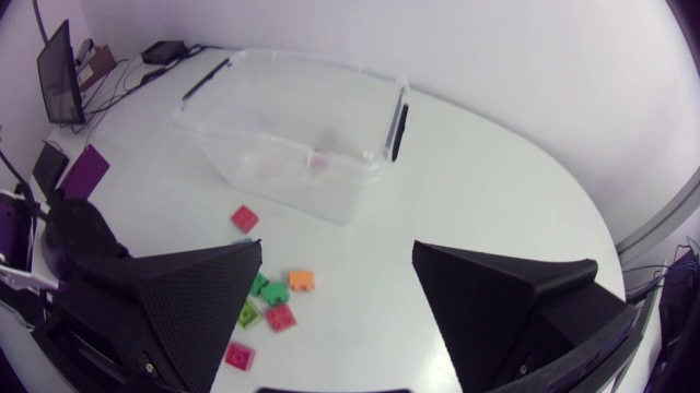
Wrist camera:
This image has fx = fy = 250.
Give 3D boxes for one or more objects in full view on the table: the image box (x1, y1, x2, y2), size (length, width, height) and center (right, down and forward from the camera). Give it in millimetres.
- green toy brick: [260, 283, 289, 307]; [34, 25, 31]; [-97, 134, 306] mm
- clear plastic storage box: [175, 50, 408, 225]; [288, 194, 179]; [-83, -86, 352] mm

